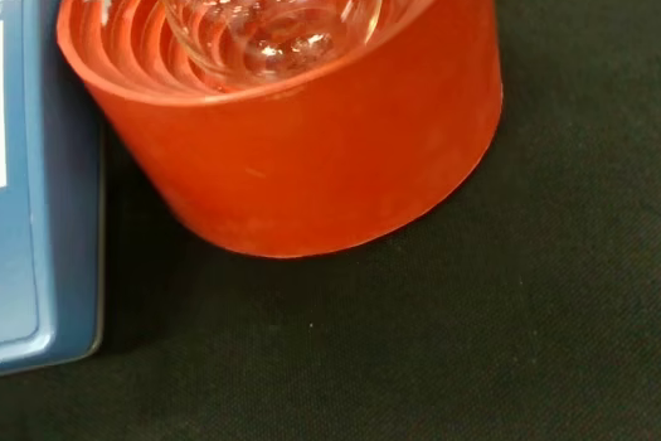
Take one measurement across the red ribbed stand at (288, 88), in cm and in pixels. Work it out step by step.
True size ≈ 8.3 cm
Endpoints: (131, 152), (494, 5)
Size in the image = √((494 - 131)² + (152 - 5)²) = 392 px
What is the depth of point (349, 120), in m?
0.143
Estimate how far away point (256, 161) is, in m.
0.148
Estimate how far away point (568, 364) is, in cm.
14.3
